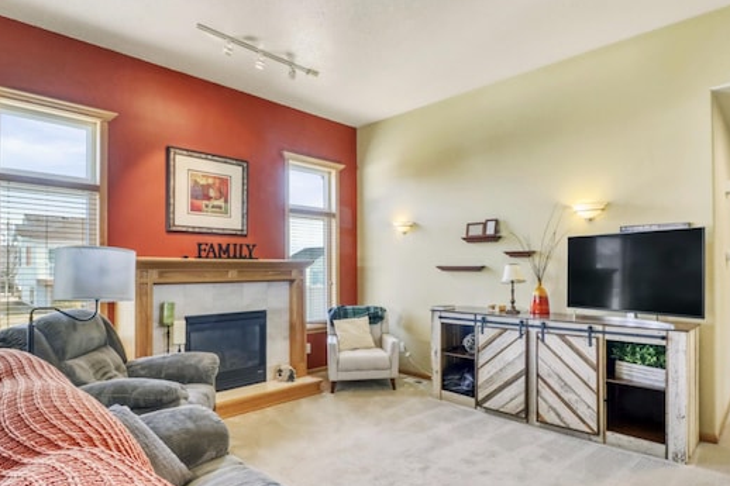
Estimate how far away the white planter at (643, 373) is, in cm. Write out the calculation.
Edges: (614, 370), (666, 380)
Actual size ~ 38.6 cm
Size in the image = sqrt((666 - 614)**2 + (380 - 370)**2) = 53 px
Focal length ~ 430 px
Distance from the camera = focal length * actual size / size in the image = 430 * 38.6 / 53 = 313.2 cm
